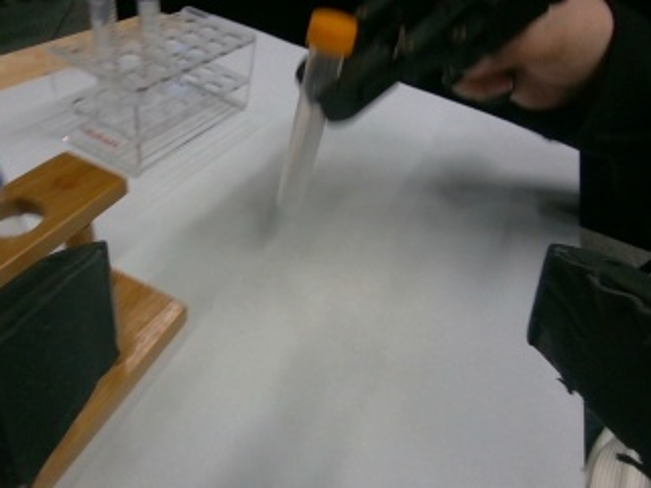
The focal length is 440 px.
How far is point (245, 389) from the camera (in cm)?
22.5
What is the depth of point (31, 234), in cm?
16.4
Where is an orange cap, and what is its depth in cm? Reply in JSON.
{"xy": [332, 27], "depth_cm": 18.9}
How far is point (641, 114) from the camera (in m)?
0.281
